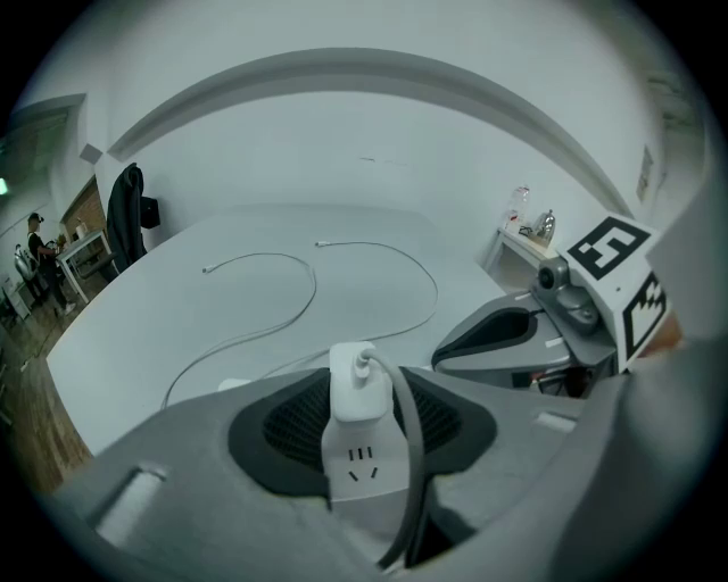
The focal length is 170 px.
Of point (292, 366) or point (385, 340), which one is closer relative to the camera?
point (292, 366)

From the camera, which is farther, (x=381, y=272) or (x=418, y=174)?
(x=418, y=174)

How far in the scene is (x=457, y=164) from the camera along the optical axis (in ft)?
2.436

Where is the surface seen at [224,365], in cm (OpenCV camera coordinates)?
(-15.6, 8.6, 15.2)

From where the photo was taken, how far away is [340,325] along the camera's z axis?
0.733 feet

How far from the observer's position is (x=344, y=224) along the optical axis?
56.2 centimetres

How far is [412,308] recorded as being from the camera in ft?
0.866

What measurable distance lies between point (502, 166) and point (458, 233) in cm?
49.4

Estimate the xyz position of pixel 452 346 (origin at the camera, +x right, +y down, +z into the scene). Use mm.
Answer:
(78, 51, 137)

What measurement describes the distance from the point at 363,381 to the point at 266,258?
34.0 centimetres

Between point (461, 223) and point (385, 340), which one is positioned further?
point (461, 223)

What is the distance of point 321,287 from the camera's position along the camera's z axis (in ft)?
0.931

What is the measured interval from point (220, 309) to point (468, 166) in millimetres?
1185

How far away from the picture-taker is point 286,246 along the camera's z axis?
1.291 feet

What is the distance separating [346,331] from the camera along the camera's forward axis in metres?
0.216

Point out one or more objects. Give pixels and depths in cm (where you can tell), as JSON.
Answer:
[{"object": "strip", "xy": [363, 466]}, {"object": "charger", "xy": [361, 383], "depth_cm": 9.9}]

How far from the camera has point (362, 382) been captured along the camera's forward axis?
0.326ft

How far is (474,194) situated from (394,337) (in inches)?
41.75
